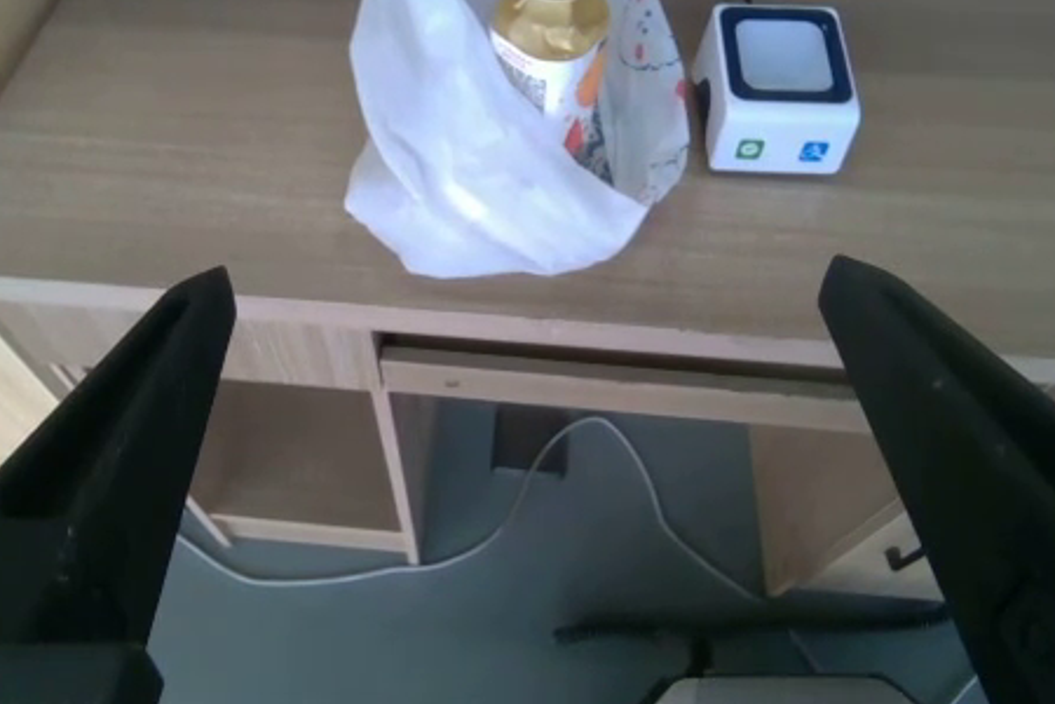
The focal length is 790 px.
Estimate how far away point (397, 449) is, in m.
0.75
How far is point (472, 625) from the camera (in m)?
1.04
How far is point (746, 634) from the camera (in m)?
1.03
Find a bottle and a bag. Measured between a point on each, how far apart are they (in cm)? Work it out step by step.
Bottle: pixel (549, 29), depth: about 42.9 cm
Bag: pixel (477, 198), depth: about 45.7 cm
Gap across the image: about 9.7 cm
Depth gap = 45.7 - 42.9 = 2.8 cm
Distance = sqrt(gap across the image^2 + depth gap^2) = sqrt(9.7^2 + 2.8^2) = 10.1 cm
